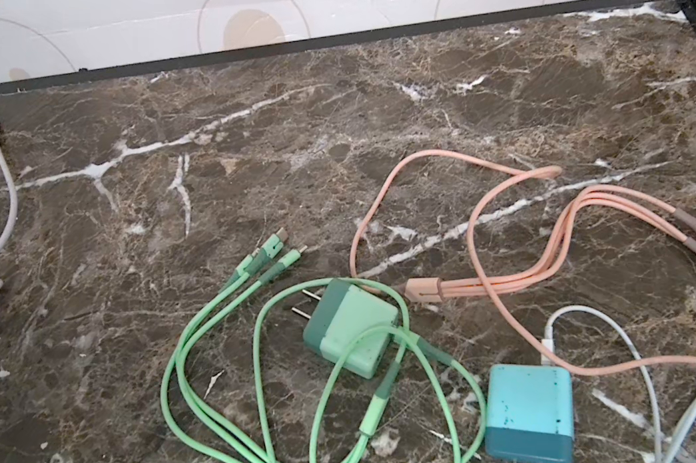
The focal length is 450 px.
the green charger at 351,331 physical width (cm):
4.5
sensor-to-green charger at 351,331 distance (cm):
25.5
